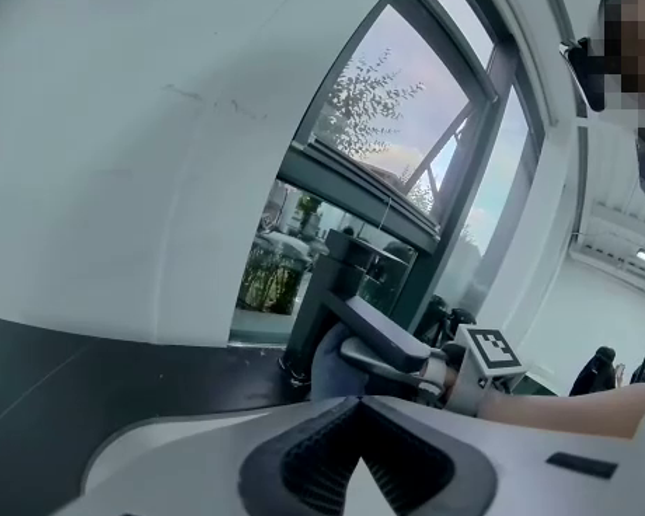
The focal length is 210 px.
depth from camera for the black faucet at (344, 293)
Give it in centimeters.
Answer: 21.4
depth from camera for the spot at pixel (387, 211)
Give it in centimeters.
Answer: 67.1
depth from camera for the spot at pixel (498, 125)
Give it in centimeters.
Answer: 74.7
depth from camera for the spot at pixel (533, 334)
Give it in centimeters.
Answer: 212.9
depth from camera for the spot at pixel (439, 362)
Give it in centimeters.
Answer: 15.9
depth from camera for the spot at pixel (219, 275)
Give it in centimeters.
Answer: 25.1
